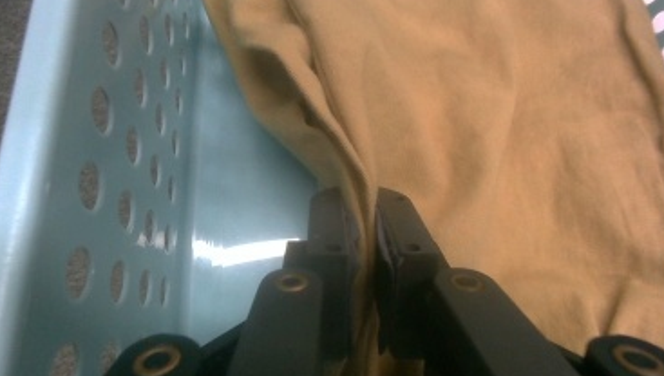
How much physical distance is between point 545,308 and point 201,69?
14.2 centimetres

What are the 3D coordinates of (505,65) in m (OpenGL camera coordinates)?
(0.061, 0.043, -0.142)

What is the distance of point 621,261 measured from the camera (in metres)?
0.116

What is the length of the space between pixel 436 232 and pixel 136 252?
0.260ft

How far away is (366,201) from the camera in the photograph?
0.097 m

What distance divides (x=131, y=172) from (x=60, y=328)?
3.9 cm

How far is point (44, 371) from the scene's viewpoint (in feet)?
0.175

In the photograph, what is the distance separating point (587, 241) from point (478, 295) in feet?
0.243

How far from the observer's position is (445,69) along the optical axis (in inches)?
5.52

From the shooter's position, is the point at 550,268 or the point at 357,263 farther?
the point at 550,268

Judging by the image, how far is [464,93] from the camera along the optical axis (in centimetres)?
13.5

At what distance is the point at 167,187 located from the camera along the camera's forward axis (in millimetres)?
113

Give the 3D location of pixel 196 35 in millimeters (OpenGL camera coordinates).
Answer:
(-53, 59, -152)

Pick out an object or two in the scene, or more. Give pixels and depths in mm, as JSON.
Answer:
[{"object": "basket wall", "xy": [71, 216], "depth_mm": 61}, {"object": "tan cloth", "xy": [494, 134], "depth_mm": 127}]

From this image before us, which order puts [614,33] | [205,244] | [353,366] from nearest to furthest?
[353,366], [205,244], [614,33]

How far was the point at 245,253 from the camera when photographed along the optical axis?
0.136 metres

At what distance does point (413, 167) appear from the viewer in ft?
0.391

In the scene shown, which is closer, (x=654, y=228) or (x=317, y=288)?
(x=317, y=288)
